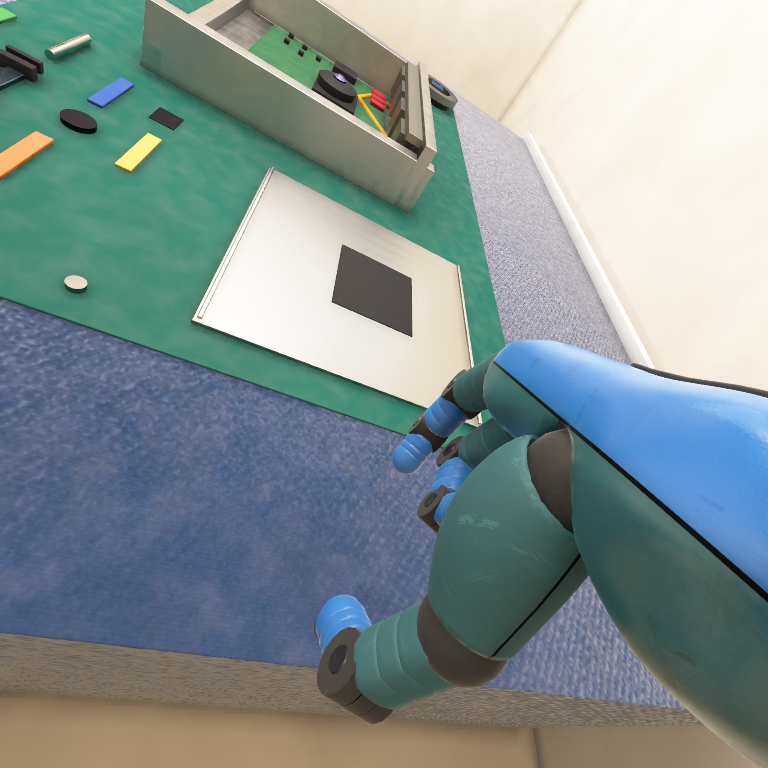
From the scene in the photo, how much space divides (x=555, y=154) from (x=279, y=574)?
8.019ft

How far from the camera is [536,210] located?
66.51 inches

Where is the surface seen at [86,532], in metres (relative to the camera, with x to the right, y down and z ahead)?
(-0.267, 0.133, 0.377)

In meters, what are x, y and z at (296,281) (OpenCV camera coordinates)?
(-0.145, -0.170, 0.698)

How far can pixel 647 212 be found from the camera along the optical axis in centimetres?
149.4

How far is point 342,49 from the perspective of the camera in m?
1.40

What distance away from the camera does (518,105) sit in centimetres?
281.6

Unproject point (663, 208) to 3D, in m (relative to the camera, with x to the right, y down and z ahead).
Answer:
(0.954, -0.599, 1.437)

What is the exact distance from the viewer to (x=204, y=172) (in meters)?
0.76

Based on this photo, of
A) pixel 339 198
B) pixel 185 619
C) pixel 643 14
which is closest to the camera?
pixel 185 619

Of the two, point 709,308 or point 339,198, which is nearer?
point 339,198

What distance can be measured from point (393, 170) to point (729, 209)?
100.6 centimetres

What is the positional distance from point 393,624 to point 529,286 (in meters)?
1.22

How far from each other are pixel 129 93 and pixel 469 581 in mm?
1037

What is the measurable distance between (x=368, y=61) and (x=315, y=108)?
2.383ft

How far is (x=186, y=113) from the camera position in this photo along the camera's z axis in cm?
84.2

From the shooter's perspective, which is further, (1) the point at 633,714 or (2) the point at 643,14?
(2) the point at 643,14

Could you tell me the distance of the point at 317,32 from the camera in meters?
1.37

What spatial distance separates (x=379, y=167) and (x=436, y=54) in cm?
239.8

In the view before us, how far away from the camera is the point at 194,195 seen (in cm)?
71.0

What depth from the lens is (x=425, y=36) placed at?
265.8 centimetres

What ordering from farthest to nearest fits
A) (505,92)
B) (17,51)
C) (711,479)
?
(505,92) > (17,51) > (711,479)

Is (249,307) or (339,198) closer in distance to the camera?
(249,307)
